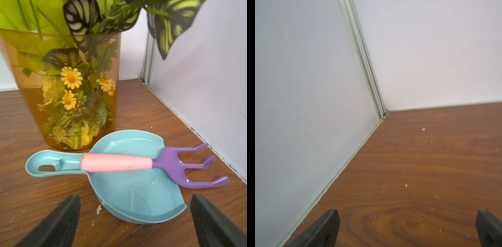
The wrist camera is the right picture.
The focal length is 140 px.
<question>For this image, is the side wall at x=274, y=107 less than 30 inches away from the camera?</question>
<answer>Yes</answer>
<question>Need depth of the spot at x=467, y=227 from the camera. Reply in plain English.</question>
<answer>Seen from the camera, the spot at x=467, y=227 lies at a depth of 5.6 inches.</answer>
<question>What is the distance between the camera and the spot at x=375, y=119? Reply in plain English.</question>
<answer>The depth at the spot at x=375, y=119 is 21.6 inches.</answer>
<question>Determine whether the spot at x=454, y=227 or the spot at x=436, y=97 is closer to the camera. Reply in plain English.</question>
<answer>In this photo, of the spot at x=454, y=227 and the spot at x=436, y=97, the one closer to the camera is the spot at x=454, y=227.</answer>
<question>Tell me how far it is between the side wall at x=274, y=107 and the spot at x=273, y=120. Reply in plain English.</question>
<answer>From the side wall at x=274, y=107 to the spot at x=273, y=120 it is 0.9 inches.</answer>
